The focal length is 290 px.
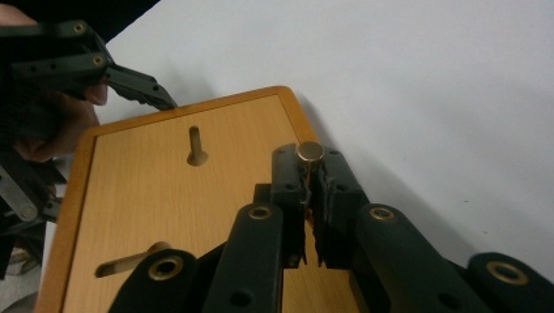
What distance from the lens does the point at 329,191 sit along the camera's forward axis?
0.247 ft

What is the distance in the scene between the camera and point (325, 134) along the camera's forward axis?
162 mm

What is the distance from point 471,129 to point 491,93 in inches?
0.86

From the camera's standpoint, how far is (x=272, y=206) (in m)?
0.069

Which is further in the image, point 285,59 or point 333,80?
point 285,59

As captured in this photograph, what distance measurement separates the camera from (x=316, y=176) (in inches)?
3.32

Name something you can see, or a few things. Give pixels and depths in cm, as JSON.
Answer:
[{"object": "small brass-coloured round-headed pin", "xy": [310, 151], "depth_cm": 8.5}]

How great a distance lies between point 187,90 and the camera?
0.253 meters

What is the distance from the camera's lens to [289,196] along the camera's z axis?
0.073 meters

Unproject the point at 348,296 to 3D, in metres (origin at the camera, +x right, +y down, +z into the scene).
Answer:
(0.022, 0.043, 0.086)

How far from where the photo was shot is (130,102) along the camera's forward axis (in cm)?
29.0

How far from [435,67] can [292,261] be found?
0.440ft

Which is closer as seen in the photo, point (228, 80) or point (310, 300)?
point (310, 300)

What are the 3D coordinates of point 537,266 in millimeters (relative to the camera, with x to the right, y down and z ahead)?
(88, 37, 95)

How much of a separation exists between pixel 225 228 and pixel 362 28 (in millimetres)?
165

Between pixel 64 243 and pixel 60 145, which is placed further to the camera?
pixel 60 145

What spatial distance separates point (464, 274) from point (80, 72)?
187 mm

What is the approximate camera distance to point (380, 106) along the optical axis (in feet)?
0.507
